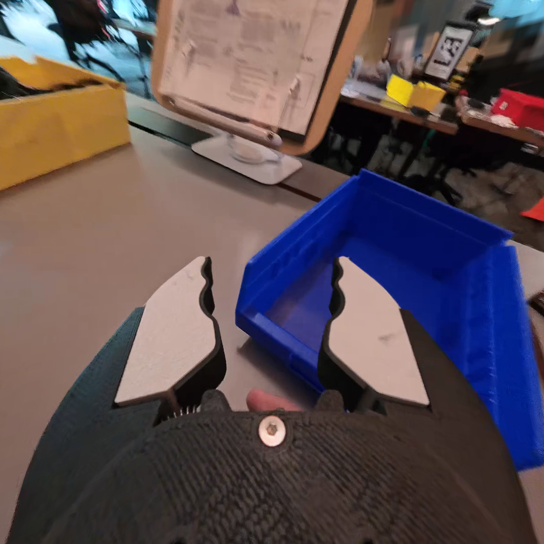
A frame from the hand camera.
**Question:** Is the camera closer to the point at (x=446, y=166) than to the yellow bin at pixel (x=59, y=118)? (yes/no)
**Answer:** No.

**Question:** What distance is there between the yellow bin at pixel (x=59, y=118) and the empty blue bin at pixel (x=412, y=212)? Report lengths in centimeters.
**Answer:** 56.2

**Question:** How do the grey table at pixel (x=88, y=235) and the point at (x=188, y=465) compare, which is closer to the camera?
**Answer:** point at (x=188, y=465)

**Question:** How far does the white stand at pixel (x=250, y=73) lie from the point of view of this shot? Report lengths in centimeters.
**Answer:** 36.8

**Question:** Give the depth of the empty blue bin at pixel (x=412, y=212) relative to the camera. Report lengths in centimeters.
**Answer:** 33.8

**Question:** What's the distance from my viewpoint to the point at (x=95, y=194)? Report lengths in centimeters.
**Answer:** 36.3

